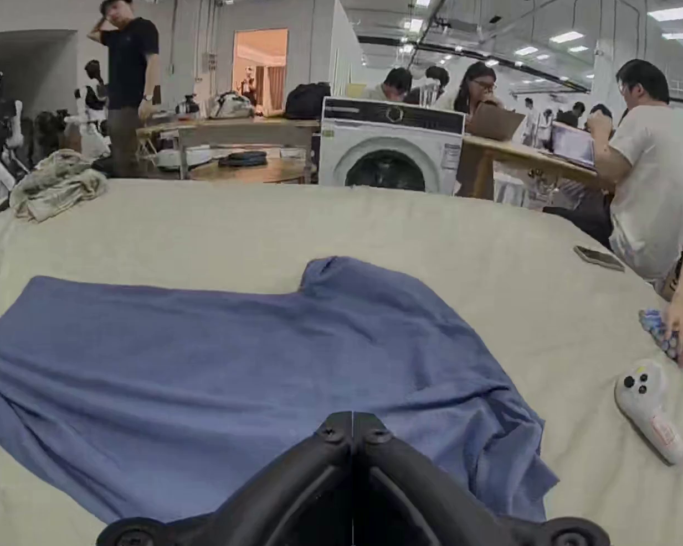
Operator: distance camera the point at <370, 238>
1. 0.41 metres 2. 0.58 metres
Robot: 2.
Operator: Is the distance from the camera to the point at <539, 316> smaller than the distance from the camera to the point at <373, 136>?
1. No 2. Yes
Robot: 2.
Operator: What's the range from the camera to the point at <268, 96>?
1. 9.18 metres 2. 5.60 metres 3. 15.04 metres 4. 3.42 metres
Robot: 2.
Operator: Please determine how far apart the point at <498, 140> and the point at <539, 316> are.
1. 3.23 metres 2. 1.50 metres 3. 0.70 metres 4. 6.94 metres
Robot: 2.
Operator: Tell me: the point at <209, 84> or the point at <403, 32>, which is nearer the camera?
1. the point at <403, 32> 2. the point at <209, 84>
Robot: 2.
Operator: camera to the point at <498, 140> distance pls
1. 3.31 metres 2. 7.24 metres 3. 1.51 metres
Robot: 3.
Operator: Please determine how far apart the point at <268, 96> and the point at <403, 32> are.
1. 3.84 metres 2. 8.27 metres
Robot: 1.
